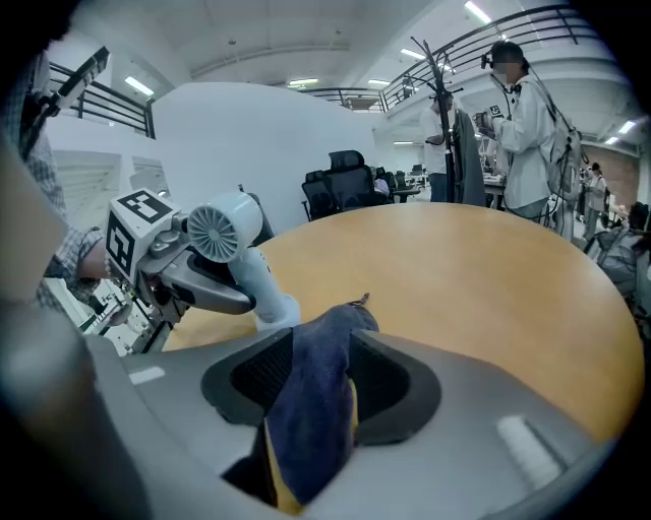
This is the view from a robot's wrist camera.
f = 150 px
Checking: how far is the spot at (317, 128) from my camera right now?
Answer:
2.089 m
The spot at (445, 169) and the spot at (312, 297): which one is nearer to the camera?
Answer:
the spot at (312, 297)
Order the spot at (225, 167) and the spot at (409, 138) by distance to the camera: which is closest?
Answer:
the spot at (225, 167)
